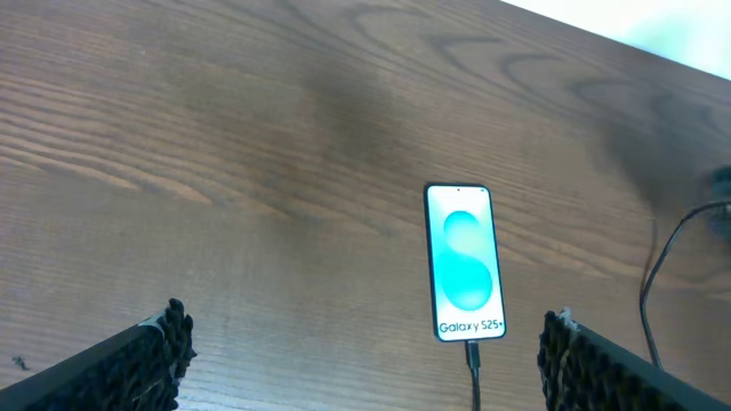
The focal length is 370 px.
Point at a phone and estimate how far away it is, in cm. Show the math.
Location: (468, 306)
Endpoints: (459, 184), (471, 339)
Span in pixels = sqrt((471 - 459)**2 + (339 - 184)**2) = 155 px
Physical span ~ 15.8 cm
Distance = focal length * physical span / span in pixels = 370 * 15.8 / 155 = 37.7 cm
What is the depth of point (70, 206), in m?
0.308
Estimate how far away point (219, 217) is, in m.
0.337
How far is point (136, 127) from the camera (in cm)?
33.8
